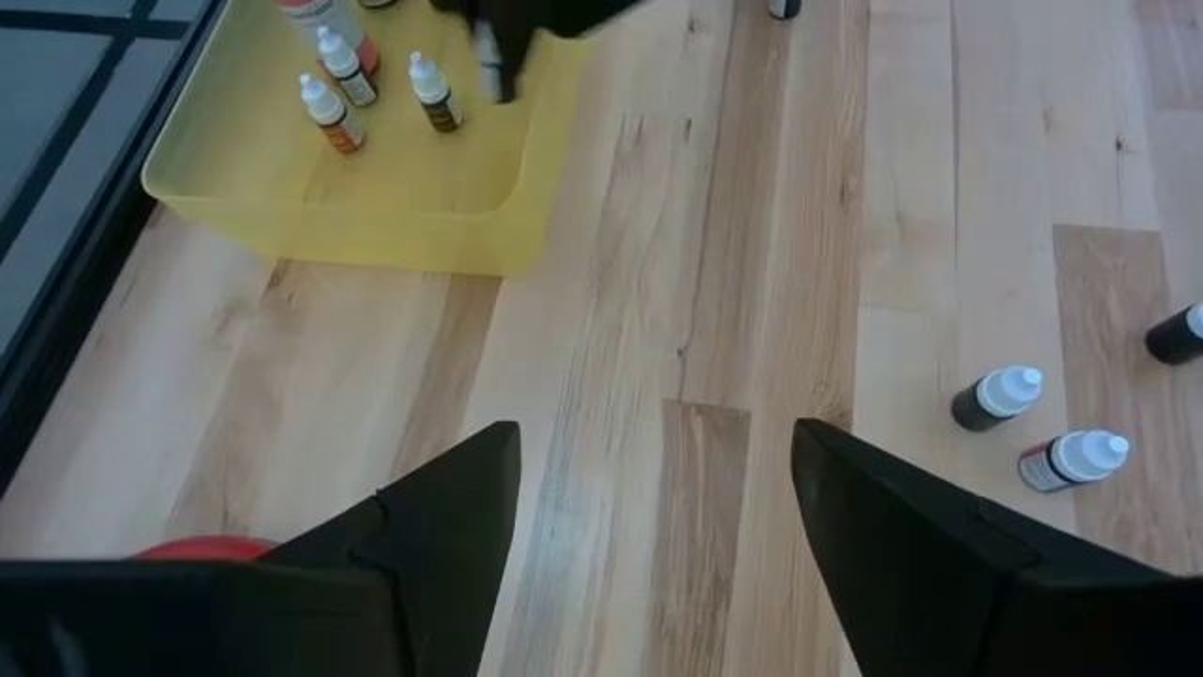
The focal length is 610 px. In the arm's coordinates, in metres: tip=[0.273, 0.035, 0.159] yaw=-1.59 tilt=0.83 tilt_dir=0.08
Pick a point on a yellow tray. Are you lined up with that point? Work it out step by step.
Yellow tray: at (485, 181)
Spot straight below the gripper: (674, 567)
Offset right in the picture ~ -0.093 m
Offset up in the picture ~ 0.201 m
Picture right, in the arm's axes = (cos(yaw), sin(yaw)) = (cos(-1.59), sin(-1.59)) = (-0.019, -1.000)
Picture up, in the arm's axes = (-sin(yaw), cos(yaw)) = (1.000, -0.019)
Move = offset right * picture right + offset up * picture up = -0.093 * (-0.019, -1.000) + 0.201 * (1.000, -0.019) = (0.203, 0.089) m
Target = tip + move = (0.273, 0.035) + (0.203, 0.089) = (0.476, 0.124) m
Length of the move = sqrt(0.203**2 + 0.089**2) = 0.222 m
Lined up (within 0.02 m)? 0.222 >= 0.02, so no
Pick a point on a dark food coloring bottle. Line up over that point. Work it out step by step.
Dark food coloring bottle: at (433, 91)
Spot straight below the gripper: (674, 567)
Offset right in the picture ~ -0.116 m
Offset up in the picture ~ 0.236 m
Picture right, in the arm's axes = (cos(yaw), sin(yaw)) = (cos(-1.59), sin(-1.59)) = (-0.019, -1.000)
Picture up, in the arm's axes = (-sin(yaw), cos(yaw)) = (1.000, -0.019)
Move = offset right * picture right + offset up * picture up = -0.116 * (-0.019, -1.000) + 0.236 * (1.000, -0.019) = (0.238, 0.112) m
Target = tip + move = (0.273, 0.035) + (0.238, 0.112) = (0.511, 0.147) m
Length of the move = sqrt(0.238**2 + 0.112**2) = 0.263 m
Lined up already (within 0.02 m)? 0.263 >= 0.02, so no
